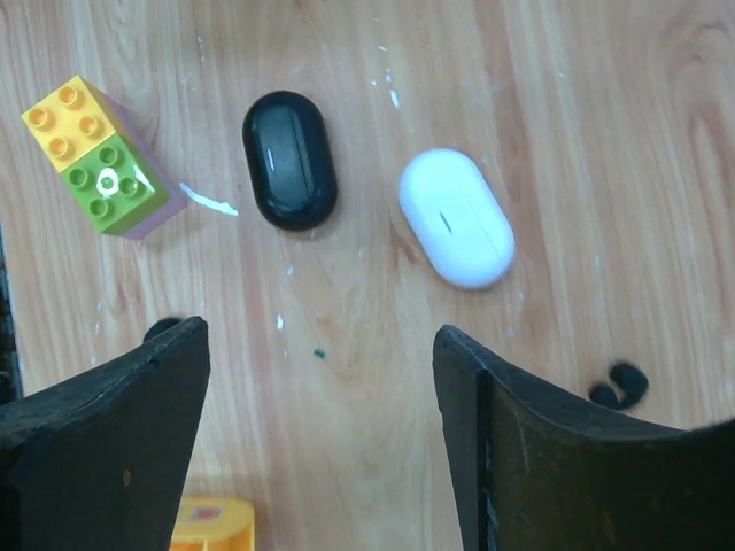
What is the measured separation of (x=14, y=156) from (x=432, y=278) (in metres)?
0.224

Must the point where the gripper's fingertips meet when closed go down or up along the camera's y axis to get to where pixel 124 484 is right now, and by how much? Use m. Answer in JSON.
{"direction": "down", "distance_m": 0.021}

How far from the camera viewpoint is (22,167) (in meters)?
0.242

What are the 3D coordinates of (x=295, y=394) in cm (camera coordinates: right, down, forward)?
(-3.6, 5.9, 24.4)

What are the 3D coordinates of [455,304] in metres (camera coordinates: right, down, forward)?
(0.043, 0.014, 0.246)

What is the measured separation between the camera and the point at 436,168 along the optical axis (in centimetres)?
22.5

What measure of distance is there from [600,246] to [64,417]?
0.784 feet

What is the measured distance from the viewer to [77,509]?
7.2 cm

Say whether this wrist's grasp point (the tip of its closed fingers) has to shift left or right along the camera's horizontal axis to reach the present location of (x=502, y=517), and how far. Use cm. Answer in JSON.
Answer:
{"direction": "right", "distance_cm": 3.8}

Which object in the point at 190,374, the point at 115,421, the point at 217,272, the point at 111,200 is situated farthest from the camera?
the point at 217,272

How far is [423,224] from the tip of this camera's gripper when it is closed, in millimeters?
96

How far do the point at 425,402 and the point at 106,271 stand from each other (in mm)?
174

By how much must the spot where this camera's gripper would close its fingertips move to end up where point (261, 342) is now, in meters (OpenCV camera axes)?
(-0.039, 0.016, 0.095)

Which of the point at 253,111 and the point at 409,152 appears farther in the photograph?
the point at 409,152

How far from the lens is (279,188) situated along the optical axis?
22.1cm

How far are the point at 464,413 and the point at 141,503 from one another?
0.070 m

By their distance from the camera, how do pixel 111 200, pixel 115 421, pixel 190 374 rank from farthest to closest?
pixel 111 200
pixel 190 374
pixel 115 421

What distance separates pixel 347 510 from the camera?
244 millimetres

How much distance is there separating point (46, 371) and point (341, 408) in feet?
0.500

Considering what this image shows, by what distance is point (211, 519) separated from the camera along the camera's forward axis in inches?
8.50

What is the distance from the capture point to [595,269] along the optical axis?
247 mm

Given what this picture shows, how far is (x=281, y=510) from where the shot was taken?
0.243m

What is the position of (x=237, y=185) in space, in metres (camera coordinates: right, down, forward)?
(-0.066, -0.045, 0.245)

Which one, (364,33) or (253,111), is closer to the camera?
(253,111)

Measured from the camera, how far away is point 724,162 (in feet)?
0.816

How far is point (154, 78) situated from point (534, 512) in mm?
256
